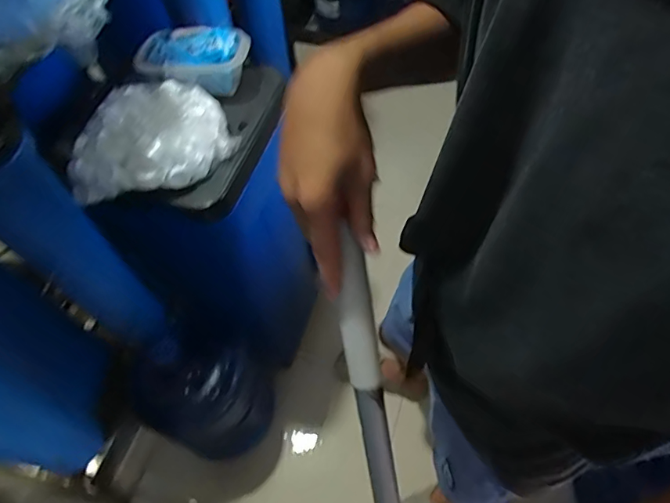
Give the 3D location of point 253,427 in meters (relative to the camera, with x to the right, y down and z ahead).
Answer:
(-0.196, 0.424, 1.162)

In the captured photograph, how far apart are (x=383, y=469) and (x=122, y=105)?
2.034 ft

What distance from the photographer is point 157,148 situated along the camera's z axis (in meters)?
0.667

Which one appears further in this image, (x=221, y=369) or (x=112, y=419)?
(x=112, y=419)

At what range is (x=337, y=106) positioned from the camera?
321 millimetres

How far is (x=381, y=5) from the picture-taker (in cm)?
197.8

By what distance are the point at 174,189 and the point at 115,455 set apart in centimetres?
82.4

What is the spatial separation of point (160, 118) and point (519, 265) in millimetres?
573

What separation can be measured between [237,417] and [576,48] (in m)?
1.017

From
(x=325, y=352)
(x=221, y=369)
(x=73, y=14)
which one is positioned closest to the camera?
(x=73, y=14)

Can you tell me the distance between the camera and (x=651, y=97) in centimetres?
18.5

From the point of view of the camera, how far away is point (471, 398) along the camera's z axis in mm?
517

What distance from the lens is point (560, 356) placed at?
296 millimetres

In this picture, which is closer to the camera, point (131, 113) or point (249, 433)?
point (131, 113)

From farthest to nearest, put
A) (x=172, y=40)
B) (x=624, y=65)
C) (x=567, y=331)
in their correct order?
1. (x=172, y=40)
2. (x=567, y=331)
3. (x=624, y=65)

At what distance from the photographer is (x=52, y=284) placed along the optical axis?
1.402 meters

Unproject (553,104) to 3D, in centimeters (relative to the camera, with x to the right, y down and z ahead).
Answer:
(10.9, -7.3, 23.9)

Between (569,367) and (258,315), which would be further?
(258,315)

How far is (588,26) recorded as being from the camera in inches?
8.05

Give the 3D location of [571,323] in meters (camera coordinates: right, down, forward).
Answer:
(0.134, 0.041, 0.272)

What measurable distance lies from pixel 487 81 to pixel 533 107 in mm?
34

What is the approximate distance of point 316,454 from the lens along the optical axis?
4.095 feet

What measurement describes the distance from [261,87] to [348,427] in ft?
2.933
